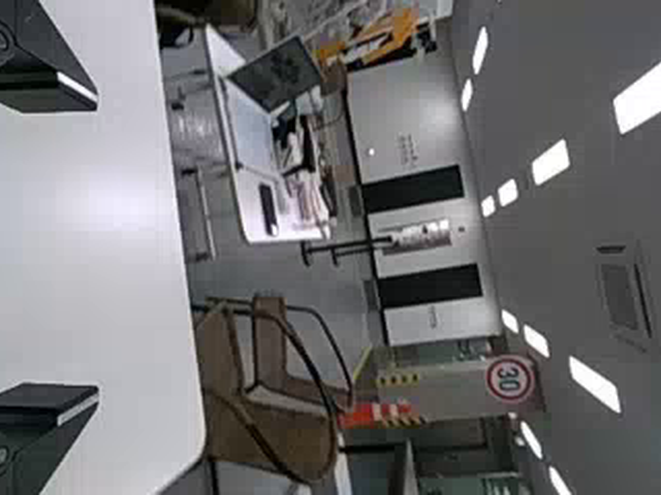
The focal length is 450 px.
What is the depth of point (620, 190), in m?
3.440
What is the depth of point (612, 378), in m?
4.181
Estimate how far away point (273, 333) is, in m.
2.009
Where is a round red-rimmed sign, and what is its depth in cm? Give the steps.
Location: (509, 372)
Endpoints: (486, 380), (533, 380)
Apparent span = 533 - 486 = 47 px
True span ≈ 44.3 cm
Depth = focal length × true span / apparent span = 450 × 44.3 / 47 = 424.1 cm
